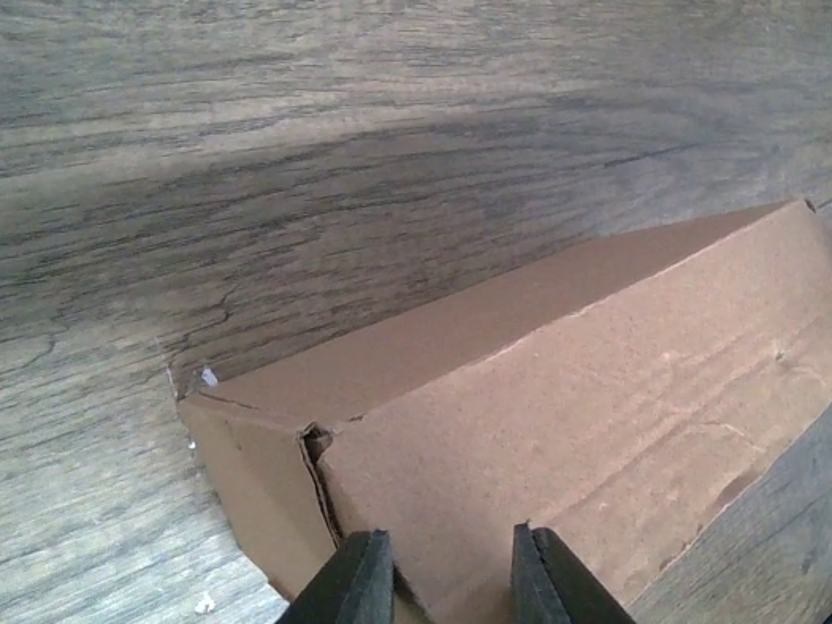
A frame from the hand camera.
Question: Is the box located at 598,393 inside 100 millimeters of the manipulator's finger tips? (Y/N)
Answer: Y

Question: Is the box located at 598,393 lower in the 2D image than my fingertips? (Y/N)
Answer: N

